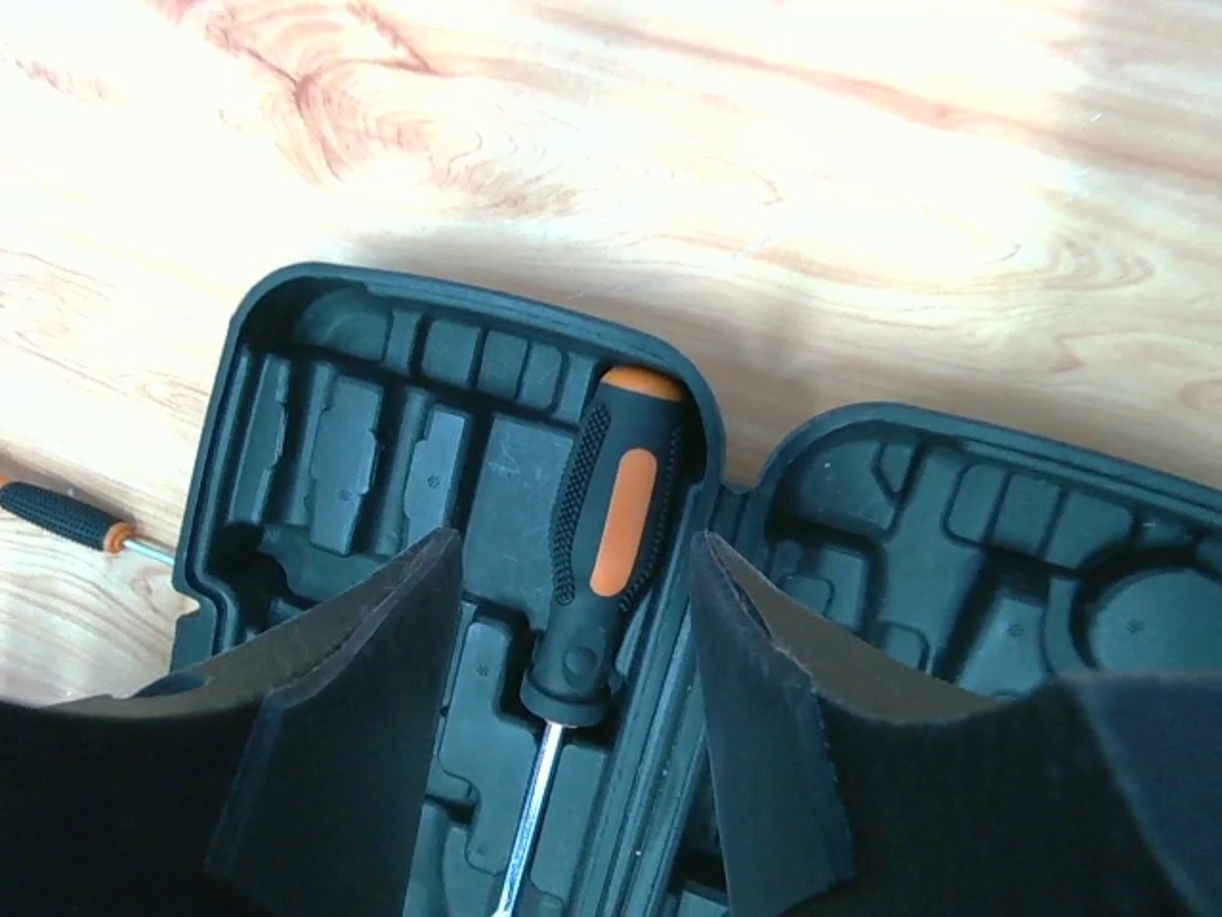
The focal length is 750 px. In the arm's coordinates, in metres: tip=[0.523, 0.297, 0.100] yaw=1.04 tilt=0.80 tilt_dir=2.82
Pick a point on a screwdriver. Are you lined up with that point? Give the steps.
Screwdriver: at (621, 472)
Going straight down, the gripper lands at: (612, 517)
Offset right in the picture ~ 0.002 m
Offset up in the picture ~ 0.012 m
Picture right, in the arm's axes = (cos(yaw), sin(yaw)) = (cos(1.04), sin(1.04)) = (0.506, 0.862)
Picture up, in the arm's axes = (-sin(yaw), cos(yaw)) = (-0.862, 0.506)
Move = offset right * picture right + offset up * picture up = 0.002 * (0.506, 0.862) + 0.012 * (-0.862, 0.506) = (-0.009, 0.008) m
Target = tip + move = (0.523, 0.297) + (-0.009, 0.008) = (0.514, 0.305) m
Distance to move = sqrt((-0.009)**2 + 0.008**2) = 0.012 m
Lined up (within 0.02 m)? 0.012 < 0.02, so yes
